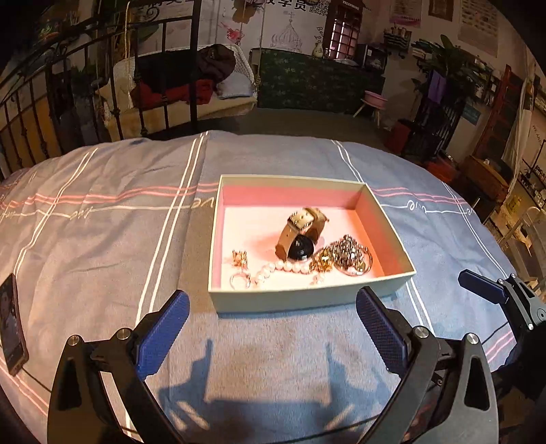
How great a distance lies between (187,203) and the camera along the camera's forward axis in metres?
0.287

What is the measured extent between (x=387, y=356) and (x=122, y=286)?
247 mm

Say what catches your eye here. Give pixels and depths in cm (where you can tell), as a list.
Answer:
- phone (12, 324)
- watch (300, 235)
- shallow pale box (309, 296): 16.9 cm
- blue-grey striped bedspread (102, 239): 22.0 cm
- small ring (239, 279)
- pearl strand (283, 268)

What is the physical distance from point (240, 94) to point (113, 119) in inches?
35.07

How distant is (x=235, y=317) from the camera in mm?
180

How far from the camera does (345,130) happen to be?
6.572ft

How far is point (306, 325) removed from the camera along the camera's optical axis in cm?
18.1

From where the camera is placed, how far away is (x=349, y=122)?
7.352ft

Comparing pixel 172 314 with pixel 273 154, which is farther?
pixel 273 154

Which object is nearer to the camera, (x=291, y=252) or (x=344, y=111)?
(x=291, y=252)

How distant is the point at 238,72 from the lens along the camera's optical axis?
1.301m

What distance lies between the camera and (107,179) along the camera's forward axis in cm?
30.8

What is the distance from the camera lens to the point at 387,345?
70 millimetres

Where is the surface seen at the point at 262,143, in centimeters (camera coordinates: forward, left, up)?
(41.8, 2.1, 18.3)

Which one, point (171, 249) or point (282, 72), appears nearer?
point (171, 249)

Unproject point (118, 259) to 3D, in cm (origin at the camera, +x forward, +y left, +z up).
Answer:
(20.7, 19.1, -3.6)

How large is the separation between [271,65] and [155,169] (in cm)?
221.8

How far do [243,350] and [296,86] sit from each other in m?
2.604
